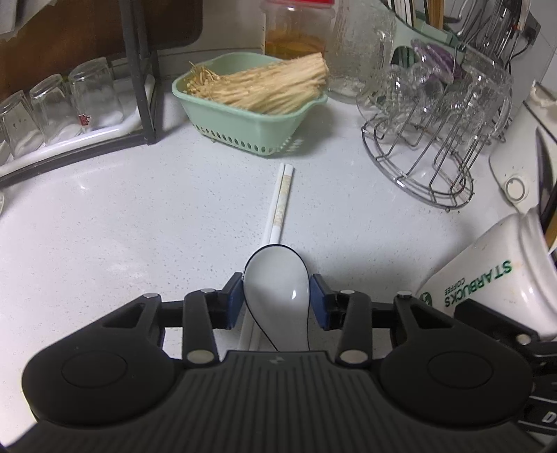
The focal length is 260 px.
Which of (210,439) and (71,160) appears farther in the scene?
(71,160)

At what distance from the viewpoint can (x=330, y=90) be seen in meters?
0.347

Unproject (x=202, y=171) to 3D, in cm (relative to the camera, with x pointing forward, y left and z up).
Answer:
(23.9, 7.2, 4.6)

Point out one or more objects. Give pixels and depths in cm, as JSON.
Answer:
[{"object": "speckled countertop", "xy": [104, 227], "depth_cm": 19.1}, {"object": "white ceramic soup spoon", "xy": [277, 289], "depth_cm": 16.2}]

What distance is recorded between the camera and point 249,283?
0.162m

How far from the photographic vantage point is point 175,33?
22.7 cm

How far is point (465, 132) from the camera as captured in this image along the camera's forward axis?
0.267 meters

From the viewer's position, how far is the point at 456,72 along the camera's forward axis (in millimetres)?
211

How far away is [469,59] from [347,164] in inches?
12.42

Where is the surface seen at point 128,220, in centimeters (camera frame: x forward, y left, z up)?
(19.9, 12.9, 0.0)

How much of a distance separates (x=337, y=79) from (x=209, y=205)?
263mm

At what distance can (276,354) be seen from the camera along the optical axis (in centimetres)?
6.1

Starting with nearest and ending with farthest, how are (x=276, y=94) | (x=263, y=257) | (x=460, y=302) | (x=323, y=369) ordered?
1. (x=323, y=369)
2. (x=460, y=302)
3. (x=263, y=257)
4. (x=276, y=94)

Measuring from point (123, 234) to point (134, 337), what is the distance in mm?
158

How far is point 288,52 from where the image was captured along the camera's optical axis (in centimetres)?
27.2

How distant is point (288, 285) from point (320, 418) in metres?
0.124

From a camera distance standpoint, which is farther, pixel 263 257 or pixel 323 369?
pixel 263 257

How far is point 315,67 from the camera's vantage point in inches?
8.17
